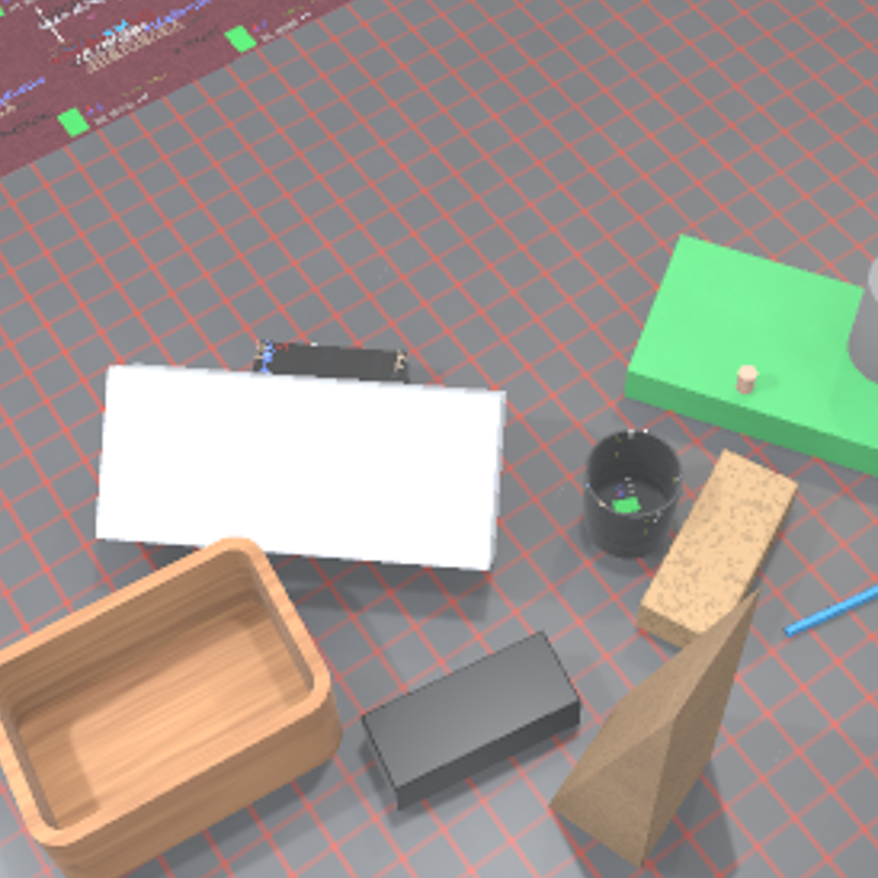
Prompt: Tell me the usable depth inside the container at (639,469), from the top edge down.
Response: ~40 millimeters

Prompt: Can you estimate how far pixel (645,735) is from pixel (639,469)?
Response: ~208 millimeters

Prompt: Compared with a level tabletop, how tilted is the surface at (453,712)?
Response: ~0°

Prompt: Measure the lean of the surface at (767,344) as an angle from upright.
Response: ~90°

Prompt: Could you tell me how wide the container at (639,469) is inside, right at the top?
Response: ~41 millimeters

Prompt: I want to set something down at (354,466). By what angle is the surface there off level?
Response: ~34°

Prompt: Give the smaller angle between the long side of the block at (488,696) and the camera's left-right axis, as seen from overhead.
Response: ~25°

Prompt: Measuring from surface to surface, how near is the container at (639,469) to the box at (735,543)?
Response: ~5 millimeters

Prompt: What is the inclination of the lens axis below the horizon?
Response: ~60°

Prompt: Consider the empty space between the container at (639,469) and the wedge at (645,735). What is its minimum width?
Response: ~65 millimeters

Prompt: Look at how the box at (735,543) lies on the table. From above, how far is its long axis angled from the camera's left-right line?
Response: ~60°

